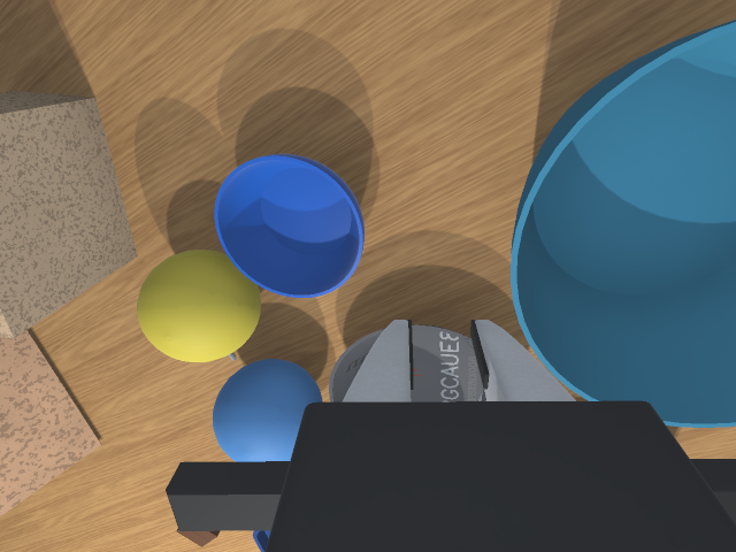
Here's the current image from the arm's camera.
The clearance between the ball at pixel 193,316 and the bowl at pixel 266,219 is 0.5 cm.
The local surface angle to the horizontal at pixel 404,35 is 0°.
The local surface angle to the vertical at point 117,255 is 0°.
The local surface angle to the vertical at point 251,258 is 16°.
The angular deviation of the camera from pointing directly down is 31°.
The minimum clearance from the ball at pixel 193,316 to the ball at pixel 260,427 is 1.8 cm.
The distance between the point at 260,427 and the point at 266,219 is 12.4 cm.
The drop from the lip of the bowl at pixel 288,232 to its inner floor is 2.8 cm.
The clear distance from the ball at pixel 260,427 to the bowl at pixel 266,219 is 5.9 cm.
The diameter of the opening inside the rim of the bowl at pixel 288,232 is 7.7 cm.
